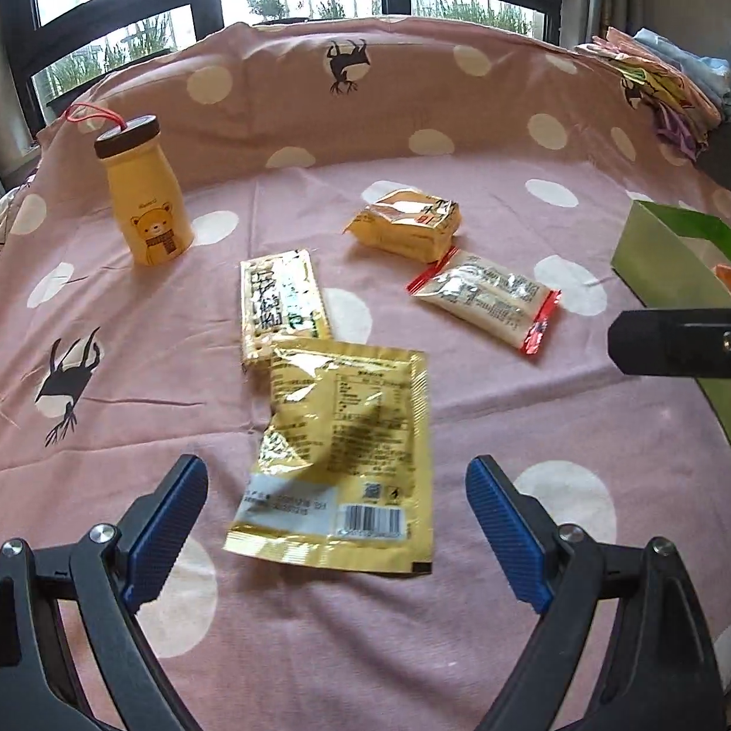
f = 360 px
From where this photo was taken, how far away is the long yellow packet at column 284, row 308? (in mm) It's about 224 mm away.
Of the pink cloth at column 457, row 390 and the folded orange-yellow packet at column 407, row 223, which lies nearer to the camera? Pretty sure it's the pink cloth.
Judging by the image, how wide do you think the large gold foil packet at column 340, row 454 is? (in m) 0.085 m
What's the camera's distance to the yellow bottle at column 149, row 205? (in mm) 262 mm, roughly.
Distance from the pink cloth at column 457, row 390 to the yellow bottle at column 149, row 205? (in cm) They're about 28.7 cm apart.
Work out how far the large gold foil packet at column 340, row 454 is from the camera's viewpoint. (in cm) 16.6 cm from the camera.
